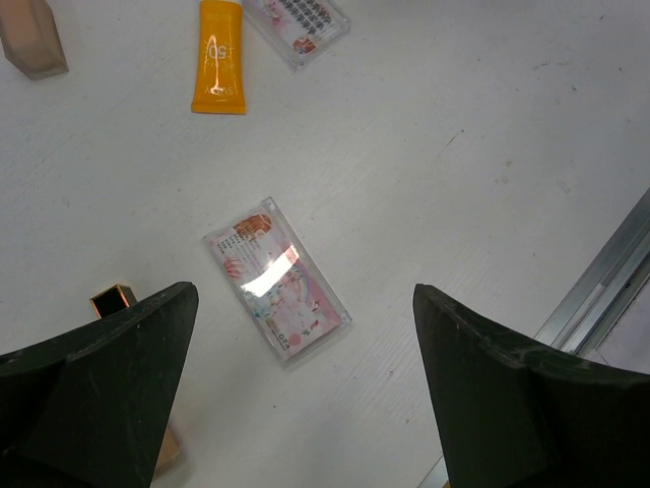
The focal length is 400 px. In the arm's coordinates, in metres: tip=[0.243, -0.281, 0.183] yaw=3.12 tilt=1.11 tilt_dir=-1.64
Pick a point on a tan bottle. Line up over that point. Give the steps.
Tan bottle: pixel (33, 41)
Spot straight below the gripper: (296, 315)
Gap right in the image ≈ -0.208 m
Gap up in the image ≈ 0.208 m
Image right, in the arm's axes = (cos(yaw), sin(yaw)) = (cos(3.12), sin(3.12)) = (-1.000, 0.022)
Image up, in the arm's axes = (-sin(yaw), cos(yaw)) = (-0.022, -1.000)
Move = gap right × image right + gap up × image up = -0.208 × (-1.000, 0.022) + 0.208 × (-0.022, -1.000) = (0.203, -0.213) m
New position = tip + move = (0.243, -0.281) + (0.203, -0.213) = (0.446, -0.494) m
Distance to move = √(0.203² + (-0.213)²) = 0.294 m
Lined up before the move (within 0.02 m)? 0.294 ≥ 0.02, so no
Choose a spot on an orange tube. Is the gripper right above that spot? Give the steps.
Orange tube: pixel (219, 67)
Spot straight below the gripper: (296, 315)
Gap right in the image ≈ -0.065 m
Gap up in the image ≈ 0.200 m
Image right, in the arm's axes = (cos(yaw), sin(yaw)) = (cos(3.12), sin(3.12)) = (-1.000, 0.022)
Image up, in the arm's axes = (-sin(yaw), cos(yaw)) = (-0.022, -1.000)
Move = gap right × image right + gap up × image up = -0.065 × (-1.000, 0.022) + 0.200 × (-0.022, -1.000) = (0.061, -0.201) m
New position = tip + move = (0.243, -0.281) + (0.061, -0.201) = (0.304, -0.482) m
Distance to move = √(0.061² + (-0.201)²) = 0.210 m
Lined up (within 0.02 m)? 0.210 ≥ 0.02, so no
